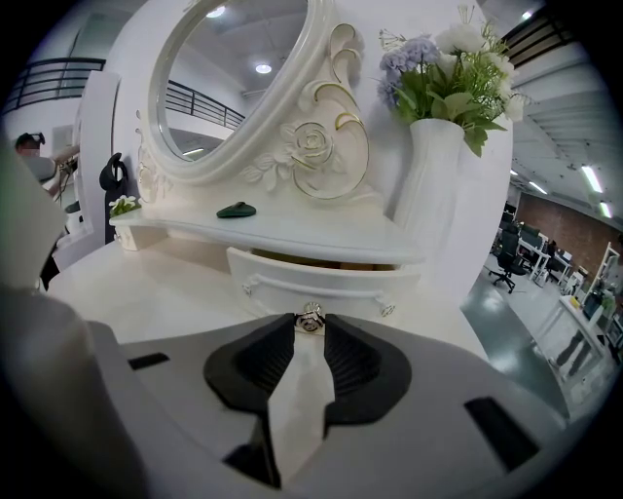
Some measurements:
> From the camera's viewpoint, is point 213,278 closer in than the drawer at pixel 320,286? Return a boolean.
false
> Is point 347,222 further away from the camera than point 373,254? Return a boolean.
true
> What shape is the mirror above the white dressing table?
The mirror is a rounded oval.
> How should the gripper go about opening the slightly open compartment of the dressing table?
Grip its knob gently and pull it straight outward, without jerking.
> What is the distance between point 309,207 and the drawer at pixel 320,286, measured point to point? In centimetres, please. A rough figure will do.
15 cm
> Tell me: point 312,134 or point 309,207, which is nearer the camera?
point 312,134
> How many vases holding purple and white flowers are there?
Just one
